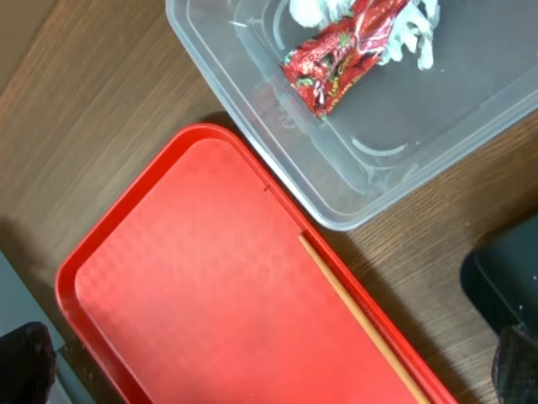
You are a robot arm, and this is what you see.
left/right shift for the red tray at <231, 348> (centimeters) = 4.1 left
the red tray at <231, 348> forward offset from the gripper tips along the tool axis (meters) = 0.257
